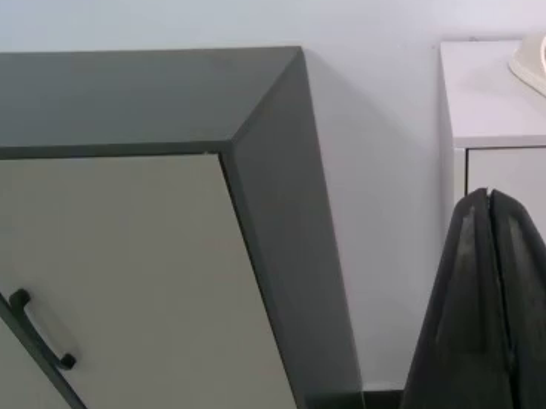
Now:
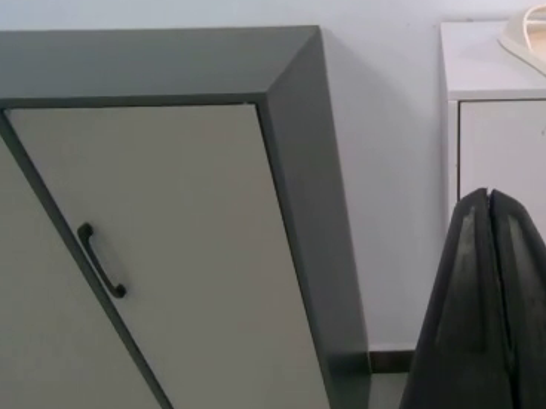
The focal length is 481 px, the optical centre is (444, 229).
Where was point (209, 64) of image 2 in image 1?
[167, 99]
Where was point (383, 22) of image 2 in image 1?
[375, 42]
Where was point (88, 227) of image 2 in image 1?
[23, 293]
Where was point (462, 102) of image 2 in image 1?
[470, 150]
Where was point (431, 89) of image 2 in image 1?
[430, 120]
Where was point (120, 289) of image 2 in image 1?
[68, 360]
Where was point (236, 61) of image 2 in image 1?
[199, 95]
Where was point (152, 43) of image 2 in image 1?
[105, 71]
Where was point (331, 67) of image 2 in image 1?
[317, 92]
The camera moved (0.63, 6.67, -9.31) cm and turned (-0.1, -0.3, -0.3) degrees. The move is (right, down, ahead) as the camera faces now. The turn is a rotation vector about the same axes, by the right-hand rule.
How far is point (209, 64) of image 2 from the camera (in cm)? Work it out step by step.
Match in image 1: (167, 99)
Lens distortion: small
Without the rotation = (167, 99) rotated by (0.1, 0.3, 0.3) degrees = (171, 97)
Shift in x = 171 - 209 = -38 px
Pixels from centre = 171 - 444 = -273 px
Depth = (focal length × move right - pixels from centre × move ahead) / shift = (481 × 0.63 - (-273) × (-9.31)) / (-38) = (303.03 - 2541.63) / (-38) = -2238.6 / (-38) = 58.9 cm
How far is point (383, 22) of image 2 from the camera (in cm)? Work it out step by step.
Match in image 1: (375, 42)
Lens distortion: small
Without the rotation = (375, 42) rotated by (0.1, 0.3, 0.3) degrees = (379, 41)
Shift in y = 41 - 22 = 19 px
Pixels from centre = 41 - 229 = -188 px
Depth = (focal length × move down - pixels from centre × move ahead) / shift = (481 × 6.67 - (-188) × (-9.31)) / 19 = (3208.27 - 1750.28) / 19 = 1457.99 / 19 = 76.7 cm
